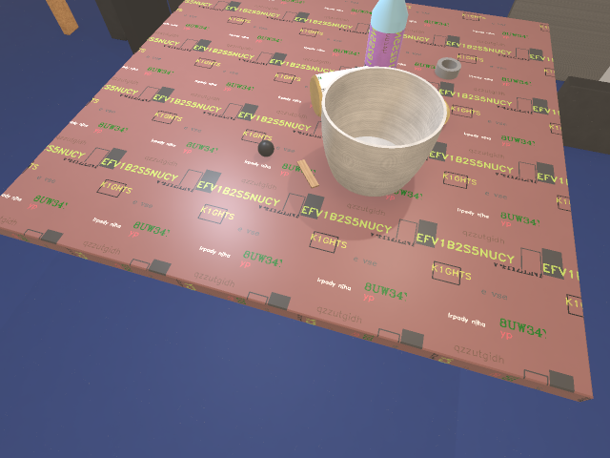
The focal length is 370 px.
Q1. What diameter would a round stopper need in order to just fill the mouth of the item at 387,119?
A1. 17.0 cm

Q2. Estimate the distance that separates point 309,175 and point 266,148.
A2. 8.6 cm

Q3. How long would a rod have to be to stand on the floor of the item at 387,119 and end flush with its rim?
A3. 12.5 cm

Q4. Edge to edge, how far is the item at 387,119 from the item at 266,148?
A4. 9.0 cm

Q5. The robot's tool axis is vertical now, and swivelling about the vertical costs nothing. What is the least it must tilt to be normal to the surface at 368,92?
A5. 85°

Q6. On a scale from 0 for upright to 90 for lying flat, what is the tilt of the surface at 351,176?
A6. 11°

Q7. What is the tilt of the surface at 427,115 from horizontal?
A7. 86°

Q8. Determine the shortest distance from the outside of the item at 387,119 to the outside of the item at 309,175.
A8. 2.9 cm

